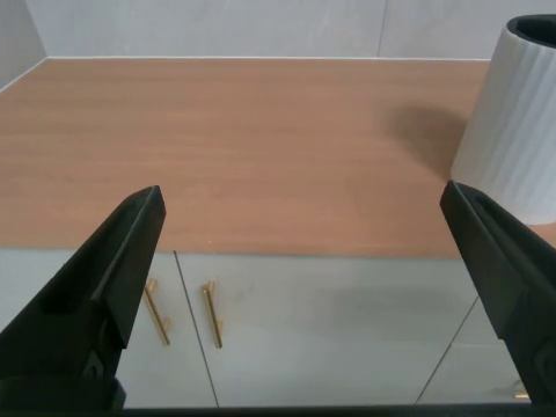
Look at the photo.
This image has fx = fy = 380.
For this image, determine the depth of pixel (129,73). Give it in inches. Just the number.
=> 31.5
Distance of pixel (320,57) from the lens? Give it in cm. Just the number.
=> 86.9
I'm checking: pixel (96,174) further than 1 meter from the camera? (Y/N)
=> N
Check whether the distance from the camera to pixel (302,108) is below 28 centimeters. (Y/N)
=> N
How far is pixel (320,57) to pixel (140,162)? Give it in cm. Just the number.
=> 51.9
